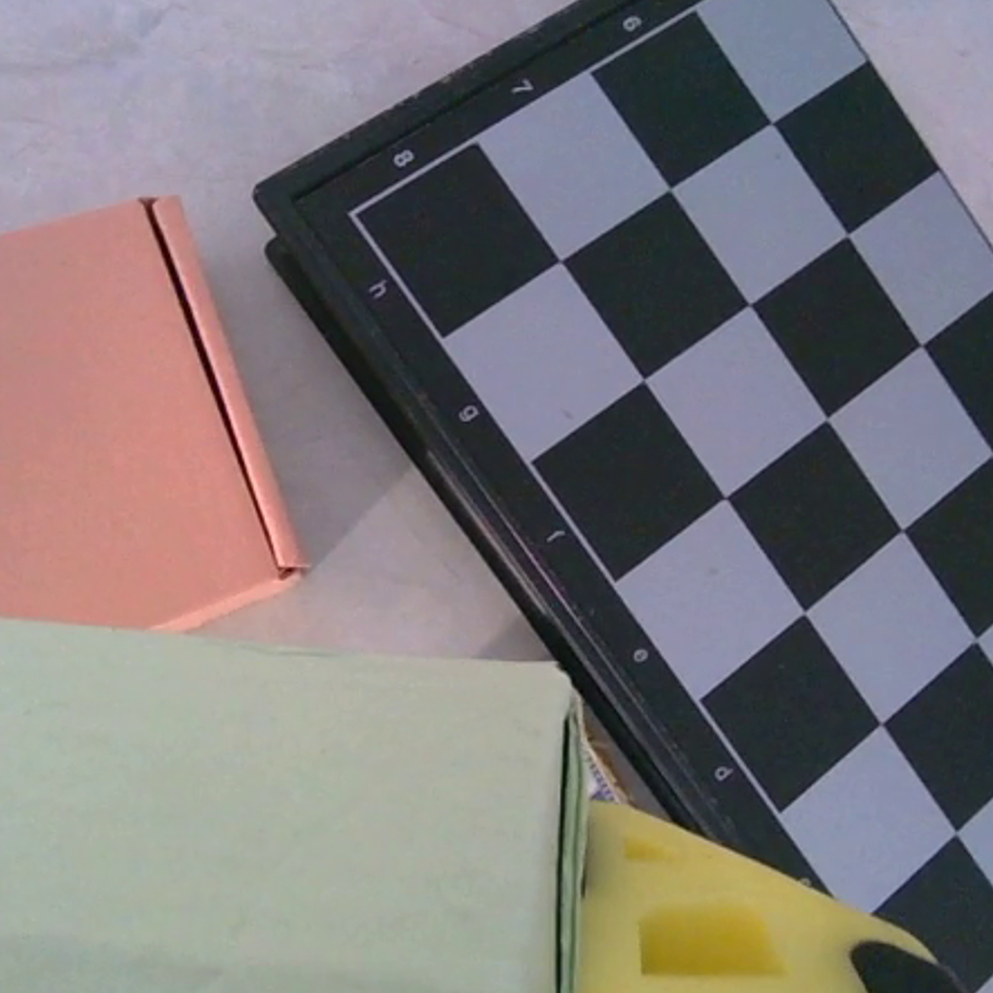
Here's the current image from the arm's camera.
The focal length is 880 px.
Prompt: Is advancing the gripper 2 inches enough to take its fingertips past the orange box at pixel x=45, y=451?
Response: no

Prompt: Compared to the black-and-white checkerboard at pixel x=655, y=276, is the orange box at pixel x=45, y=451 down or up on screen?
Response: down

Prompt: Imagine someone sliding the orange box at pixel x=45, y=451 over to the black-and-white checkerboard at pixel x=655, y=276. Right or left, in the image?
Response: right

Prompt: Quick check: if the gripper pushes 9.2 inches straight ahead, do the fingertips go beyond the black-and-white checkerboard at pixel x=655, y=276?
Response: yes

